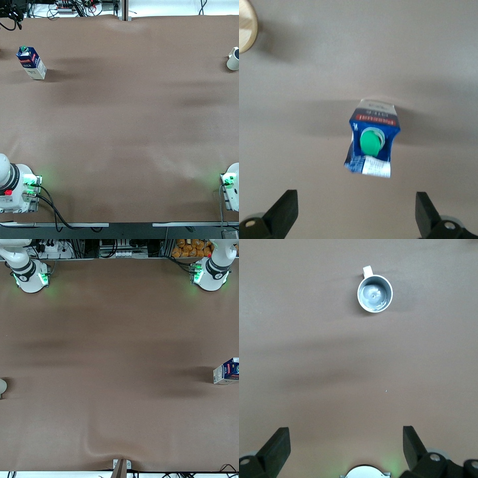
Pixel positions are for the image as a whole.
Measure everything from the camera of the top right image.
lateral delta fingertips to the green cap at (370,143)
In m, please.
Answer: 0.011 meters right
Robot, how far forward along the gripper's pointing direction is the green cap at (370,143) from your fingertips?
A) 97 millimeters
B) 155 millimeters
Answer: A
